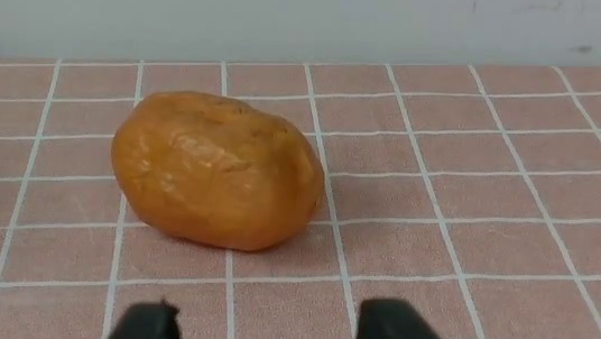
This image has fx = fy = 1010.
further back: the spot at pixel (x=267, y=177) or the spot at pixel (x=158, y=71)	the spot at pixel (x=158, y=71)
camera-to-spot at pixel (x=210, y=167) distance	36.4 cm
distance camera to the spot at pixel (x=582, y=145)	47.0 cm
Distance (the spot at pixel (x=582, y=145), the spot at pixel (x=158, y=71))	20.9 cm
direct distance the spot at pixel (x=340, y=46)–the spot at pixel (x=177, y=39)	8.6 cm
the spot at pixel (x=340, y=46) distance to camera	53.8 cm
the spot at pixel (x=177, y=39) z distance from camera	53.3 cm
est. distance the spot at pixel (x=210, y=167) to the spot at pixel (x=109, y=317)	6.3 cm
